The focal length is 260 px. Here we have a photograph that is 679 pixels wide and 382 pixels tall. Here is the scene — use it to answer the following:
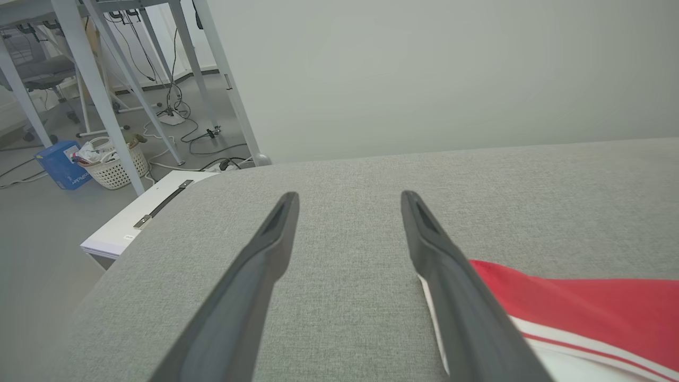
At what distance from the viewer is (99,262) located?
651 millimetres

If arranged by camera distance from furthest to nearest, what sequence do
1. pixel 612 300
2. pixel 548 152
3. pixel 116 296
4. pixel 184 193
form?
pixel 184 193 → pixel 548 152 → pixel 116 296 → pixel 612 300

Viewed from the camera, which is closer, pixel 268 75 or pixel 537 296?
pixel 537 296

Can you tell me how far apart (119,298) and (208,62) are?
268.4 centimetres

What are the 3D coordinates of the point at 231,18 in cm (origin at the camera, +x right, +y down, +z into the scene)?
(-21.6, -32.7, 51.0)

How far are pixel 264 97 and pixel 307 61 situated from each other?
5.49 inches

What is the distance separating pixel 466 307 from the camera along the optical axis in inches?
2.45

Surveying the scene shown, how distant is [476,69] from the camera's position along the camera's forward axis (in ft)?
1.677

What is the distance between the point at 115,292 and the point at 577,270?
1.486ft

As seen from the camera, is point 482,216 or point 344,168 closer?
point 482,216

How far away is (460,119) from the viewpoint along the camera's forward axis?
58.0 centimetres

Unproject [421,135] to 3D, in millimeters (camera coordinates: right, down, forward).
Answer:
(196, -111, 617)

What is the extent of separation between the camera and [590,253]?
0.218 m

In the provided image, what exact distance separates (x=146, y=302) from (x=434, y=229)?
0.981 feet

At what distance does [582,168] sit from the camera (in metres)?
0.315

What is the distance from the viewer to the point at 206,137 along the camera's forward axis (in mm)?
1492

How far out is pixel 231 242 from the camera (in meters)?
0.295

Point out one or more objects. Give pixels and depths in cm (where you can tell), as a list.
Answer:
- garment [583,302]: 17.8 cm
- blue box [59,164]: 117.1 cm
- white basket [114,162]
